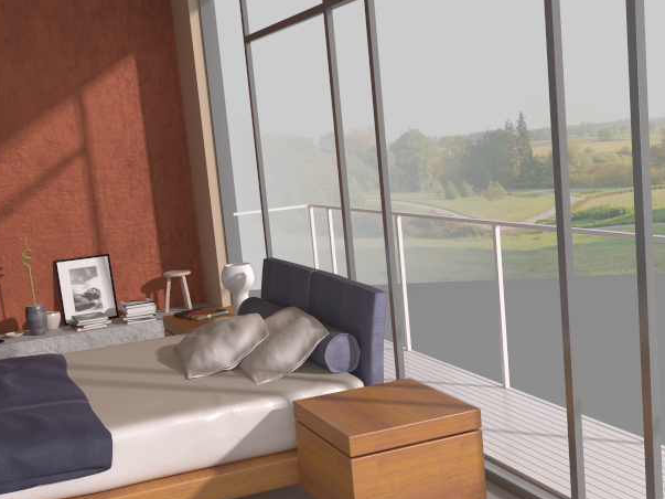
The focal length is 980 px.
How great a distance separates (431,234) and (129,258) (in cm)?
1702

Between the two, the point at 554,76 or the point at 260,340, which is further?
the point at 260,340

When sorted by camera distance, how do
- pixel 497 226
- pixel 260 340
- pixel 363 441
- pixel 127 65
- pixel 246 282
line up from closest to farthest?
pixel 363 441
pixel 260 340
pixel 497 226
pixel 246 282
pixel 127 65

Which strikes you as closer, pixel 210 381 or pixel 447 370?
pixel 210 381

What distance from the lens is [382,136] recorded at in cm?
529

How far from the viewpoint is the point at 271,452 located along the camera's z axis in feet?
14.0

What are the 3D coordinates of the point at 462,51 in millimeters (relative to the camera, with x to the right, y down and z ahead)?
(3199, -4850, 24204)

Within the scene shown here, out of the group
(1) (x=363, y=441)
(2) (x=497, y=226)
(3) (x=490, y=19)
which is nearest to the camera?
(1) (x=363, y=441)

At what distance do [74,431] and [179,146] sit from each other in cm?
503

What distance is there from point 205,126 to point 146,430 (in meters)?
4.52

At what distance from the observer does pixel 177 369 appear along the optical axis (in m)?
4.95

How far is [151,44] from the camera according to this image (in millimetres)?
8560

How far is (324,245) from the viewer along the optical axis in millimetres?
26015

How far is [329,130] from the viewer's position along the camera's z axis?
25536 millimetres

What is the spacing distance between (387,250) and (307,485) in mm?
1649

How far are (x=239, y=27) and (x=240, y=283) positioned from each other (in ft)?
67.9

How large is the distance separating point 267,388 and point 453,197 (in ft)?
68.1

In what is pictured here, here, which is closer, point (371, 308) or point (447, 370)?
point (371, 308)

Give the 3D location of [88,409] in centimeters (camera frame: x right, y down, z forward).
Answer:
(-108, 70, 432)

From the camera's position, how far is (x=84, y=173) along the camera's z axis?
8.43 m

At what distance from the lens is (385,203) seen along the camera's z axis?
17.5ft

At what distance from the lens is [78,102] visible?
8.37m

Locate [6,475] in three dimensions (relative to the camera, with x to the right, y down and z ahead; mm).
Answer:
(-1270, 878, 3800)
